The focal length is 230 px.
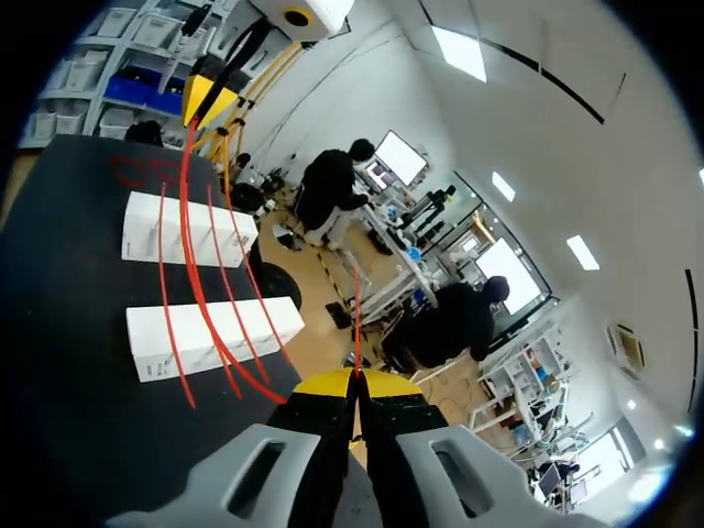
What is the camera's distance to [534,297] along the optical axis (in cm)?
153.2

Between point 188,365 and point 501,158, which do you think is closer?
point 188,365

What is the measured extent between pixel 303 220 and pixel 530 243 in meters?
5.044

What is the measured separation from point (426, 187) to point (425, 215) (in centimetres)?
162.5

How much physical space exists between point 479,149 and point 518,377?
418.7 cm

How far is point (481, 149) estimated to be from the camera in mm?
3282

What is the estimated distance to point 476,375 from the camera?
3.523 metres

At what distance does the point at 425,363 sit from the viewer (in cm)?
139.3

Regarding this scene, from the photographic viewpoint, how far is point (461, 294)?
1.396 metres

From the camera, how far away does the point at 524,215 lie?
142.09 inches

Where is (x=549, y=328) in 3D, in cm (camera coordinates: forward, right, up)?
(297.3, 340.2, -105.1)

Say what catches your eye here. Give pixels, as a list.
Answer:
- strap (193, 253)
- blocks (143, 229)

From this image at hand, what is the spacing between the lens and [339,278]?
237.8 cm

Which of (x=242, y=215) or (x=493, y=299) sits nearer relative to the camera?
(x=242, y=215)

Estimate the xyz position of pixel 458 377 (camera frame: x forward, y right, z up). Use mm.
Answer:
(2892, 1462, -1584)

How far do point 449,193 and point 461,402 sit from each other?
335.3cm

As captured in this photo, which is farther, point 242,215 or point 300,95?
point 300,95

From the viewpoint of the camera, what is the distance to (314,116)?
2.290 meters
